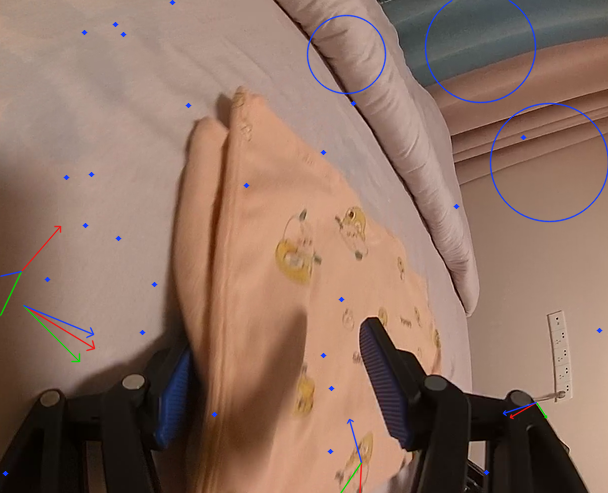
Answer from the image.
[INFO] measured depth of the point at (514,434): 51 mm.
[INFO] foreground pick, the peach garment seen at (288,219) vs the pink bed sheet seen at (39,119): The pink bed sheet.
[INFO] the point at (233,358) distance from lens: 102 mm.
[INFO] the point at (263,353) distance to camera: 115 mm.
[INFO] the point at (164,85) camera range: 124 mm.
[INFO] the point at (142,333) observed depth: 93 mm.
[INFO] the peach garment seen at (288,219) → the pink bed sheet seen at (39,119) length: 124 mm.
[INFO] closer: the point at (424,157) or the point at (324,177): The point at (324,177).
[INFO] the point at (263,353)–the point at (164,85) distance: 132 mm.
